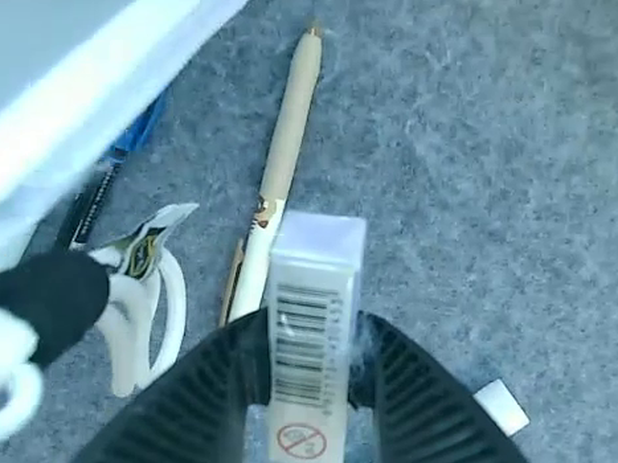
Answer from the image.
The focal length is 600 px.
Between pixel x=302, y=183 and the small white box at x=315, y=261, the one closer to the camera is the small white box at x=315, y=261.
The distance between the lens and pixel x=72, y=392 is 253 mm.
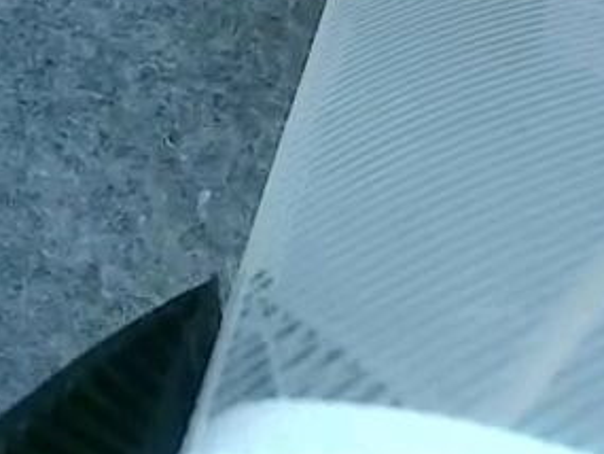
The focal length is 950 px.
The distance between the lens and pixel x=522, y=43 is 250 mm.
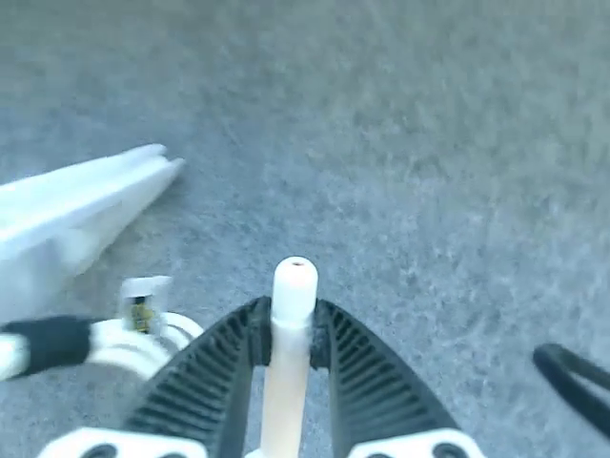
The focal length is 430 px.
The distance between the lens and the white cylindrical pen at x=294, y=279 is 118 mm.
